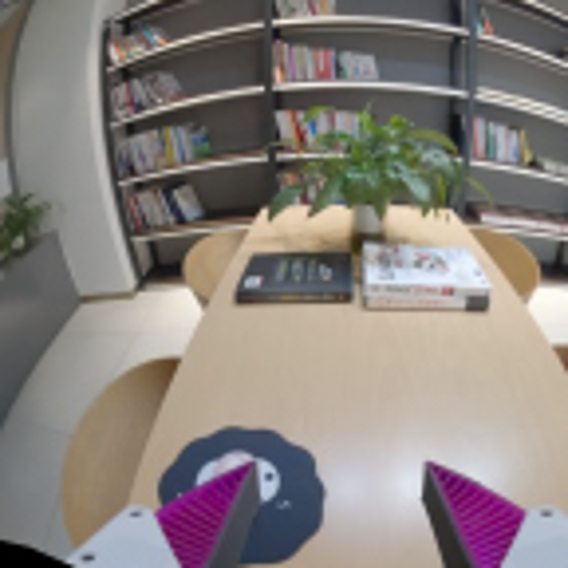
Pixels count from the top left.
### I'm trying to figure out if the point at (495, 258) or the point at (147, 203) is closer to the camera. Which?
point at (495, 258)

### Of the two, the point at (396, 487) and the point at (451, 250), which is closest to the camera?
point at (396, 487)

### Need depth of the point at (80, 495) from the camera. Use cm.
41.7

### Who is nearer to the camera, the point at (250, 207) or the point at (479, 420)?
point at (479, 420)

